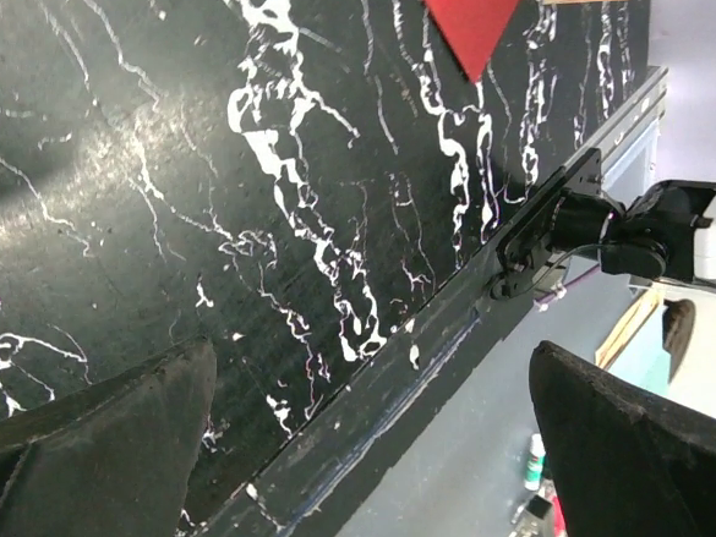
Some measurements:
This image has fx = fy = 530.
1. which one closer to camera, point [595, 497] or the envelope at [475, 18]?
point [595, 497]
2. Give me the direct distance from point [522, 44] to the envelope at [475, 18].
approx. 7.1 centimetres
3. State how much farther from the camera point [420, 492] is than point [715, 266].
approx. 9.0 centimetres
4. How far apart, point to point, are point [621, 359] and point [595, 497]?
approx. 84.7 centimetres
